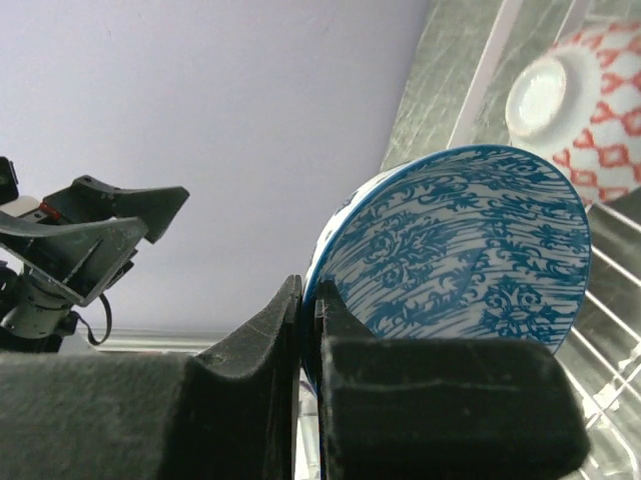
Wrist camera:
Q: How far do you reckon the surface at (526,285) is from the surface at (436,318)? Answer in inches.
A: 1.7
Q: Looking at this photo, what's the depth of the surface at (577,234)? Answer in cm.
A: 16.9
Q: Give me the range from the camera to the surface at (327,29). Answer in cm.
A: 61.4
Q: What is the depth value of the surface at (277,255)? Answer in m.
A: 0.808
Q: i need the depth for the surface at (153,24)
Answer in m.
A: 0.567
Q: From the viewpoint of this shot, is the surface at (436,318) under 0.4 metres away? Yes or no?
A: yes
